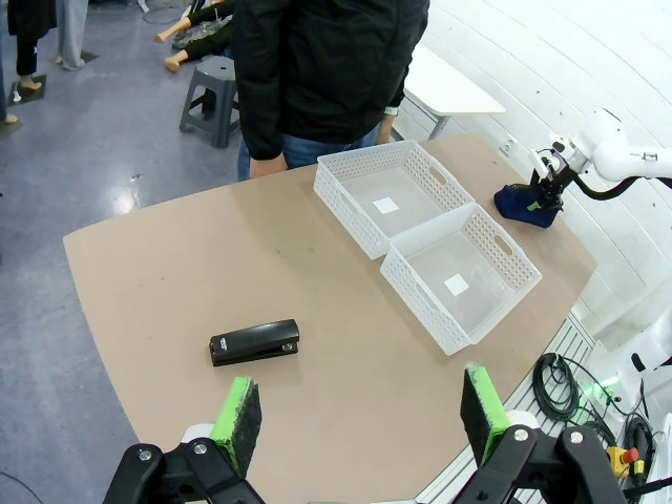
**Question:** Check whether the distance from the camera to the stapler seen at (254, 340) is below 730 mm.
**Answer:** Yep.

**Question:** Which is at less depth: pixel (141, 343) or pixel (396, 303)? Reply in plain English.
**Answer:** Pixel (141, 343) is closest.

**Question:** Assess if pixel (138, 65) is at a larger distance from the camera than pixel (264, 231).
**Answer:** Yep.

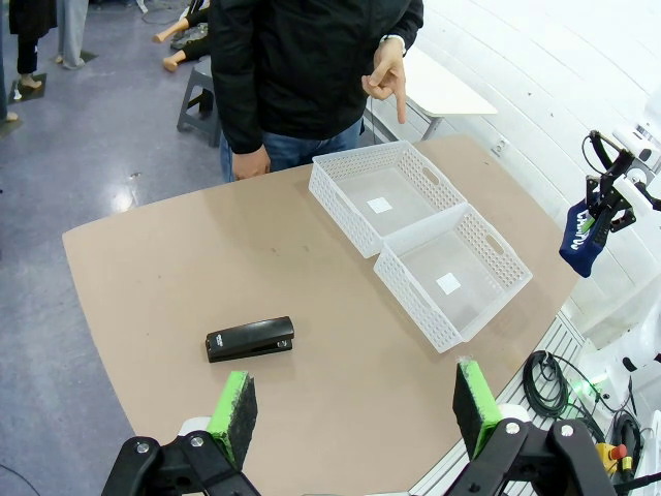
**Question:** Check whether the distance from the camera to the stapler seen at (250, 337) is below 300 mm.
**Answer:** Nope.

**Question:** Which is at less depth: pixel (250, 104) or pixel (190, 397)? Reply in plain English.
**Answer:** Pixel (190, 397) is closest.

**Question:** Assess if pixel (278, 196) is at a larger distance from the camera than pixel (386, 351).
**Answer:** Yep.

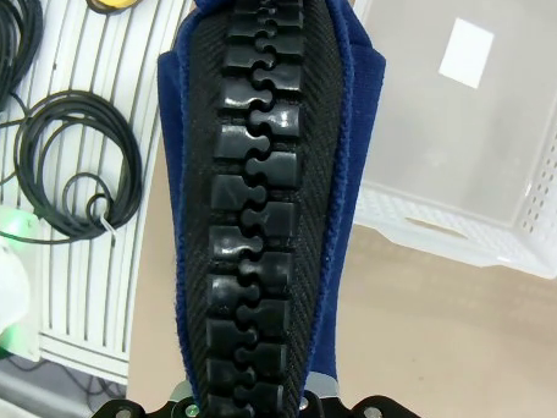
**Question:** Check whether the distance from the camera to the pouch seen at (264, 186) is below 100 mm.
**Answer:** Yep.

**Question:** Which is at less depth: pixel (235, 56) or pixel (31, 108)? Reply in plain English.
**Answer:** Pixel (235, 56) is closest.

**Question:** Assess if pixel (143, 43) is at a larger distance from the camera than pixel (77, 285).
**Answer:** Nope.

